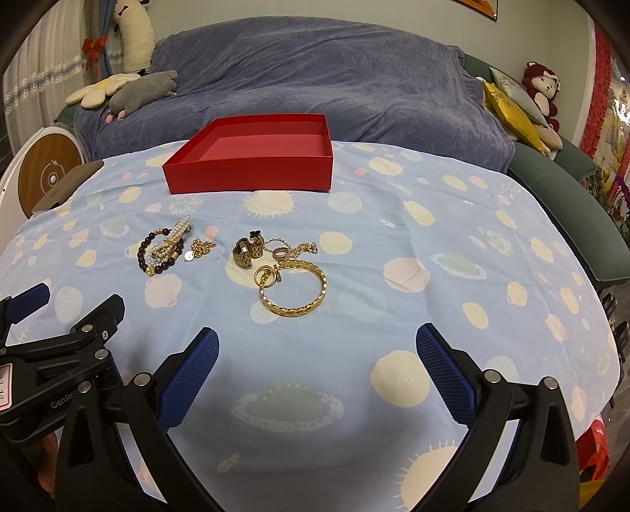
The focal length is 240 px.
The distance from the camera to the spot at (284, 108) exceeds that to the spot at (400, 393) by 24.9 inches.
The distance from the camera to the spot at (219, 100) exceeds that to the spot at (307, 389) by 26.6 inches.
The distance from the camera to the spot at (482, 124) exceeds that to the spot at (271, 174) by 21.7 inches.
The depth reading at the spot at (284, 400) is 5.6 inches.
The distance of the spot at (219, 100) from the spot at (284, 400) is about 43.2 inches.
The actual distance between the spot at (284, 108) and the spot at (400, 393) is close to 36.4 inches.
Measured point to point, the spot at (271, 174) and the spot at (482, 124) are 46.0 inches apart.
